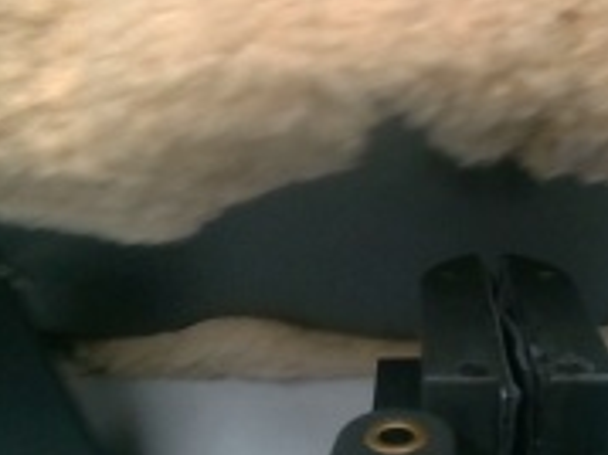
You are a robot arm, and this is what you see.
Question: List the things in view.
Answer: Fluffy tan material, dark grey surface, pale surface, black gripper

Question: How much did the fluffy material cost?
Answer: I can't tell its price from the photo.

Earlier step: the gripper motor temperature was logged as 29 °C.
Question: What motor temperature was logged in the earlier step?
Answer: 29 °C

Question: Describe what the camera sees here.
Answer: Fluffy tan material fills the top of the view, with a smooth dark grey area beneath it and another strip of tan material lower down. A pale surface shows at the bottom. Black gripper parts, one with a brass-coloured ring, stick up at the lower right.

Question: Could you tell me how far apart pixel 100,341 and pixel 351,361 really are (cm)?
Answer: 5.7

